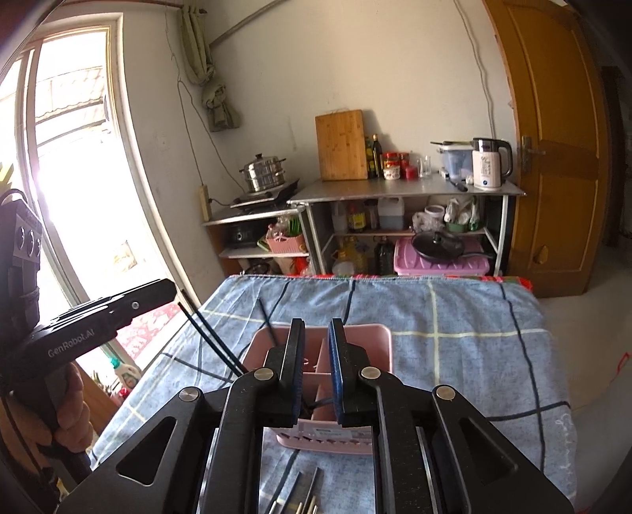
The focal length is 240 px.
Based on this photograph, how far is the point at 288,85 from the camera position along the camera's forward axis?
128.2cm

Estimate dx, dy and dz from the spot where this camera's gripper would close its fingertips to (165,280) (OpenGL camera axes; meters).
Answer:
(-0.114, 0.025, -0.031)

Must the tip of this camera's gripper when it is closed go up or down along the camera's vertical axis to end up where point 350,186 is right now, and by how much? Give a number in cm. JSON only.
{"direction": "up", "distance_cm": 47.3}

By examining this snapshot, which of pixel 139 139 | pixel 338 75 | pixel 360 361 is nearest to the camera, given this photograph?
pixel 360 361

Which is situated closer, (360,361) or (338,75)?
(360,361)

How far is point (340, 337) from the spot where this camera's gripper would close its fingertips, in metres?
0.029

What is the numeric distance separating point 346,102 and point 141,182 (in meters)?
1.323

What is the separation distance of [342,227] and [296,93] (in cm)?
95.9

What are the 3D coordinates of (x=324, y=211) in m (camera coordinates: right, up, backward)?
(0.057, 0.322, -1.431)

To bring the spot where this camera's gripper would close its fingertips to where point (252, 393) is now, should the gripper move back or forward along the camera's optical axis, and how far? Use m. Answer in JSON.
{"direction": "back", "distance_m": 0.061}

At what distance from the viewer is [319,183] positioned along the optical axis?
149.4 centimetres

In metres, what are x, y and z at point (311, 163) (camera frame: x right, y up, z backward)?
(-0.020, 0.683, -1.538)

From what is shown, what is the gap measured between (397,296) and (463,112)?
1.325 m

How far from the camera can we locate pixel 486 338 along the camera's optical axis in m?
0.317

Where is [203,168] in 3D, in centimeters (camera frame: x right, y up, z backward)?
(-74.2, 64.9, -141.1)

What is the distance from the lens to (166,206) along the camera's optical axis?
1.212 metres

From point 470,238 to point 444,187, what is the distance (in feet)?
1.433

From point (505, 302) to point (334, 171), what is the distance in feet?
4.278

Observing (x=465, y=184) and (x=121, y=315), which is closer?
(x=121, y=315)

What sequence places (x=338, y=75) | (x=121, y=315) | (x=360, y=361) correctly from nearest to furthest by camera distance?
(x=360, y=361) < (x=121, y=315) < (x=338, y=75)

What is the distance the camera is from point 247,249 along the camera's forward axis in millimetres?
1564

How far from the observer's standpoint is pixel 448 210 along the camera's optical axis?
1221 mm

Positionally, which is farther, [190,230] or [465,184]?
[190,230]

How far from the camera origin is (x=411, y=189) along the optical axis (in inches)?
41.68

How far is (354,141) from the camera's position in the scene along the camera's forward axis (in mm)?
1317

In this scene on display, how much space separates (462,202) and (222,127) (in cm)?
167.9

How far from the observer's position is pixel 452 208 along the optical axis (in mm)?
1193
